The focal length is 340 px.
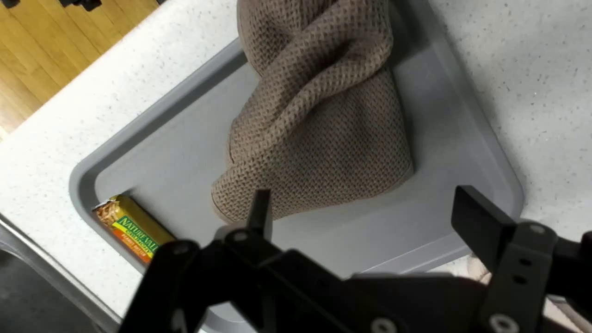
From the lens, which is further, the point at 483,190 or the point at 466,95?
the point at 483,190

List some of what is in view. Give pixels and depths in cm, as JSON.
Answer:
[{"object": "wrapped snack bar", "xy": [134, 231], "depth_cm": 37.2}]

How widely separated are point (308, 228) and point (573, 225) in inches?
10.61

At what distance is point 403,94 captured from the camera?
0.297 metres

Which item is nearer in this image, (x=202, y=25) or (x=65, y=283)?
(x=202, y=25)

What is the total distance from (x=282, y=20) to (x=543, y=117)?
24.4cm

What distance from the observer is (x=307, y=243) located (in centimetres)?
38.5

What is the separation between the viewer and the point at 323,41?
0.225 meters

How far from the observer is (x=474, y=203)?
13.7 centimetres

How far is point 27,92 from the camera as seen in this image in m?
1.318

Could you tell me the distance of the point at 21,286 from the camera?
679 millimetres

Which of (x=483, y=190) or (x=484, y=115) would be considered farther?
(x=483, y=190)

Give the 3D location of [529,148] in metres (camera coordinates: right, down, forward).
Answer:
(0.214, -0.013, 0.313)

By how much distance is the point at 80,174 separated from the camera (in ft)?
1.185

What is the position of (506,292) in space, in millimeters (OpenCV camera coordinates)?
(47, 30, 77)

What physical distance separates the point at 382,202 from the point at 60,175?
0.362 meters

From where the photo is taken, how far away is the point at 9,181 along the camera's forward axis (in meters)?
0.398

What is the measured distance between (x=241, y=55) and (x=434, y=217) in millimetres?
250
